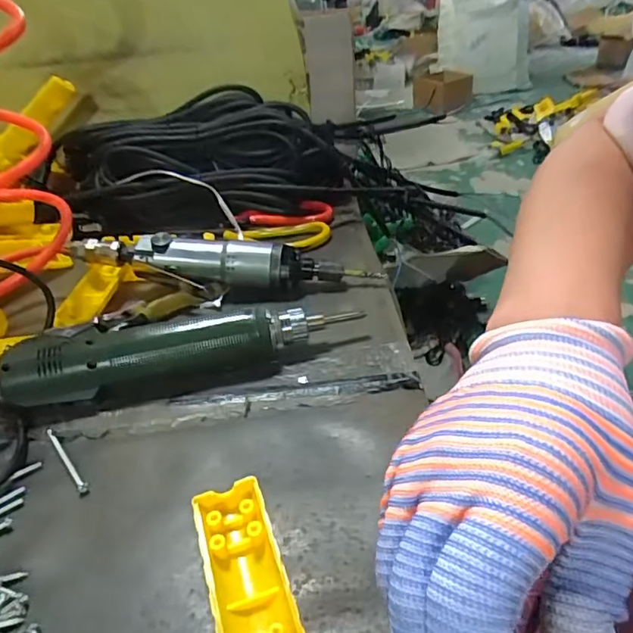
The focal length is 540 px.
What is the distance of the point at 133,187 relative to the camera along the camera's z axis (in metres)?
0.581

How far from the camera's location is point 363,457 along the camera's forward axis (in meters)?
0.318

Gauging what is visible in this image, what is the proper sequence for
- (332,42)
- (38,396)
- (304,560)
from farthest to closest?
(332,42), (38,396), (304,560)

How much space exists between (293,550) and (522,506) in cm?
15.9

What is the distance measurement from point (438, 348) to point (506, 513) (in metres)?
1.438

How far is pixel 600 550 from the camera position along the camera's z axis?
16.5 cm

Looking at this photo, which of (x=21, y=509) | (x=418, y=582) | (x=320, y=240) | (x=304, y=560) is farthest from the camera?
(x=320, y=240)

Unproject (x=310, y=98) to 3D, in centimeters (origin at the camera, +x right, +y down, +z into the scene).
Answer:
(-0.7, -27.4, 68.3)

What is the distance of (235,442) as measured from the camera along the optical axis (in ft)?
1.109

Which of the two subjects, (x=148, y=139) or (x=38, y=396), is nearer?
(x=38, y=396)

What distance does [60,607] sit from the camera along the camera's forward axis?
0.258 m

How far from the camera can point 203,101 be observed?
0.611 m

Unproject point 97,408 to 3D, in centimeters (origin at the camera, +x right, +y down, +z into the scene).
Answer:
(-15.1, 6.3, 37.3)

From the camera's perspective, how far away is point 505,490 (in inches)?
5.80

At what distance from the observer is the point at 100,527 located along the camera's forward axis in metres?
0.293

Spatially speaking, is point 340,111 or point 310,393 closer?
point 310,393

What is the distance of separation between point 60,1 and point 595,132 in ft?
1.858

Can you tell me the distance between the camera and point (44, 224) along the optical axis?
585 mm

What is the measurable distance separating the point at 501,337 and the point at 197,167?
46.1 centimetres

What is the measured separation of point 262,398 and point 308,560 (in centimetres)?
12.2

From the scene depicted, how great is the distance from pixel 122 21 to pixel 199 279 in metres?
0.346

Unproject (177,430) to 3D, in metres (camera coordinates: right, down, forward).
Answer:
(-0.089, 0.073, 0.348)

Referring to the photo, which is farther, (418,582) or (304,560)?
(304,560)
